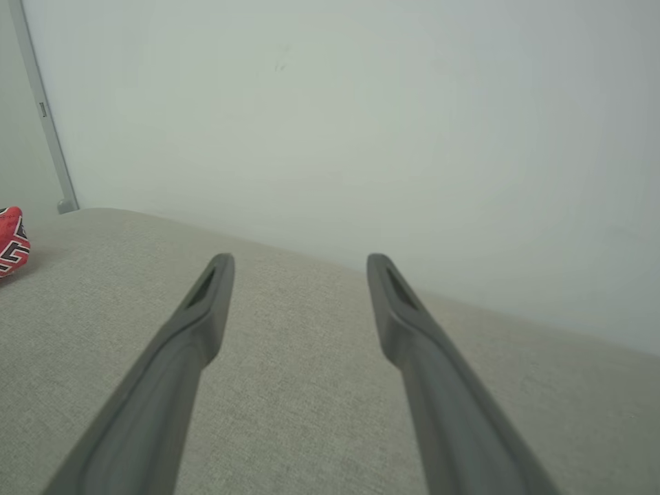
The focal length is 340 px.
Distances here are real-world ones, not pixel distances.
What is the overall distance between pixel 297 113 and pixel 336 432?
1.696 ft

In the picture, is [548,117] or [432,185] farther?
[432,185]

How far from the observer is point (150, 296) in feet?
1.21

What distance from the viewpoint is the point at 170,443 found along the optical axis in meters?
0.06

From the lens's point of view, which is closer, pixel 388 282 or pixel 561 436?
pixel 388 282

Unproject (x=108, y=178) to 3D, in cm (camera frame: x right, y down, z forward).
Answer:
(-60.9, -19.1, 85.9)

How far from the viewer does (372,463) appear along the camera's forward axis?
0.774 feet

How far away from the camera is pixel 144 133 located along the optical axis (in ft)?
2.45

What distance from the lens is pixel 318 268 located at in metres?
0.48

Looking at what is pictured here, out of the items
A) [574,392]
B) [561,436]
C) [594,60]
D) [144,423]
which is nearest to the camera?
[144,423]

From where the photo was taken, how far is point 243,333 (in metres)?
0.33

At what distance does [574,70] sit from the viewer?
0.45 meters

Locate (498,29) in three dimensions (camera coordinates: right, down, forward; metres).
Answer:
(0.225, -0.292, 0.456)

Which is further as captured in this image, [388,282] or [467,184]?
[467,184]

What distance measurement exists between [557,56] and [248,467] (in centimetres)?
57.6

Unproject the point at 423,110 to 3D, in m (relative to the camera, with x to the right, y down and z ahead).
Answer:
(0.143, -0.211, 0.526)

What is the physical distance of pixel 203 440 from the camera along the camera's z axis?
235 millimetres

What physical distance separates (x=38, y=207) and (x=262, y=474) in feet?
3.50

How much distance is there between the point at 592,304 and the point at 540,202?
0.619ft

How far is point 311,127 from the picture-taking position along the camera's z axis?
0.60 m

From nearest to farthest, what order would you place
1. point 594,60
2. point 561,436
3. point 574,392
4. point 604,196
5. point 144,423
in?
point 144,423 < point 561,436 < point 574,392 < point 594,60 < point 604,196

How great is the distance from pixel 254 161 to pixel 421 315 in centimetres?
64.0

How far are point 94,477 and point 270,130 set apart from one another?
2.103 feet
